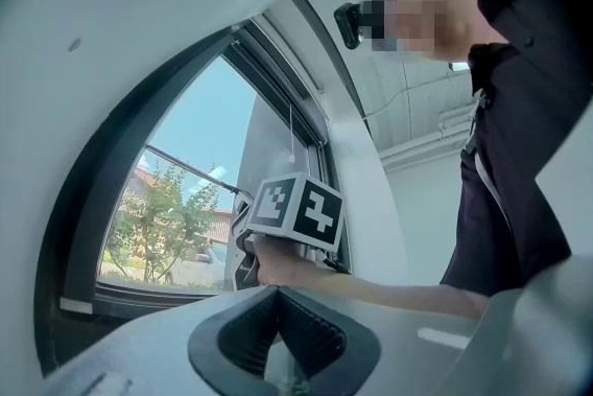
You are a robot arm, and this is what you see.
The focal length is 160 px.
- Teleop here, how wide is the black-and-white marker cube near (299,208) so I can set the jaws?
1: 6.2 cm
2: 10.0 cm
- 1: 6.2 cm
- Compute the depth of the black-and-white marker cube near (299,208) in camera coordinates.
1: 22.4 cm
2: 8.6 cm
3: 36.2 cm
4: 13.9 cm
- 4: 13.9 cm
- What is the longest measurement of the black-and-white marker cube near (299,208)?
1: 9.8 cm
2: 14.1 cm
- 1: 9.8 cm
